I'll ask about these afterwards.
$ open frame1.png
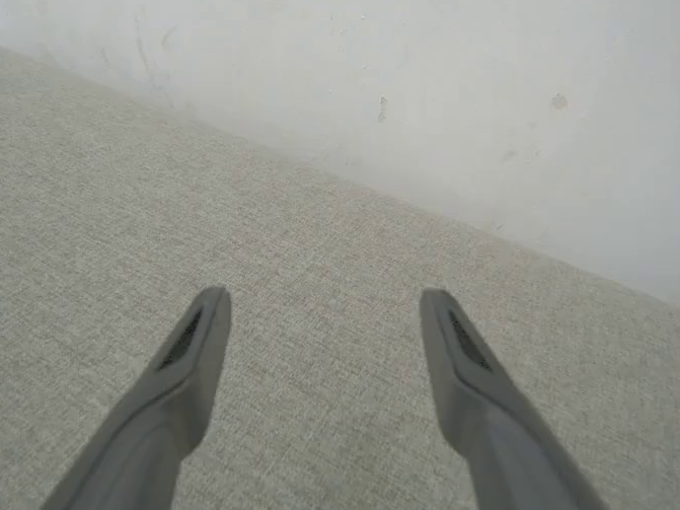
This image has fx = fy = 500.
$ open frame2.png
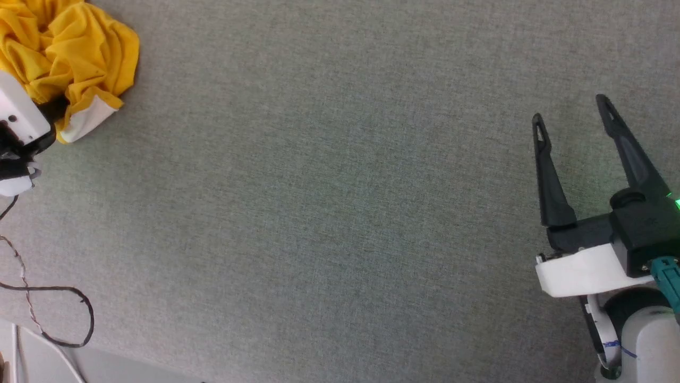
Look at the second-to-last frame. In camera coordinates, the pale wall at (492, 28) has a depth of 12.9 inches.
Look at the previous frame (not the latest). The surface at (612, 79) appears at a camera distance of 12.3 inches.
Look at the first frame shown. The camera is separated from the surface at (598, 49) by 12.1 inches.
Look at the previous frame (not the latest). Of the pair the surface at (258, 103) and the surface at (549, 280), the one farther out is the surface at (258, 103).
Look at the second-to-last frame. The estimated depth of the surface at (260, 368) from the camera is 6.7 inches.
